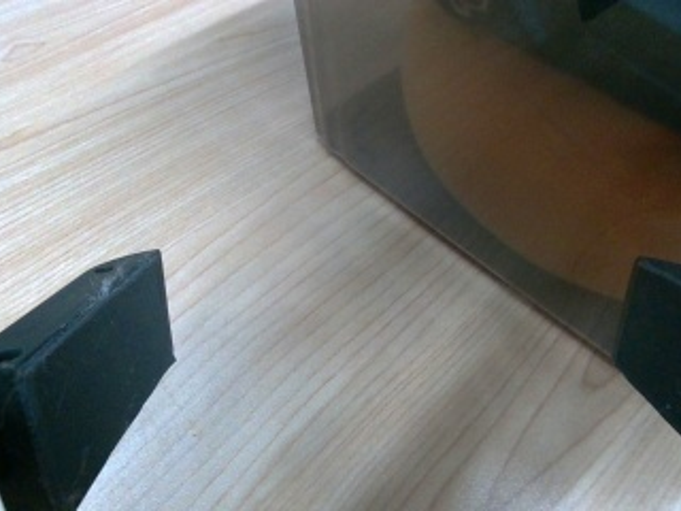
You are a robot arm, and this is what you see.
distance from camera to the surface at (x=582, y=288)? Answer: 12.6cm
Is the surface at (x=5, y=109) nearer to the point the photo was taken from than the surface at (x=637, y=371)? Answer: no
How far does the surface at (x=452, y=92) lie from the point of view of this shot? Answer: 11.2cm
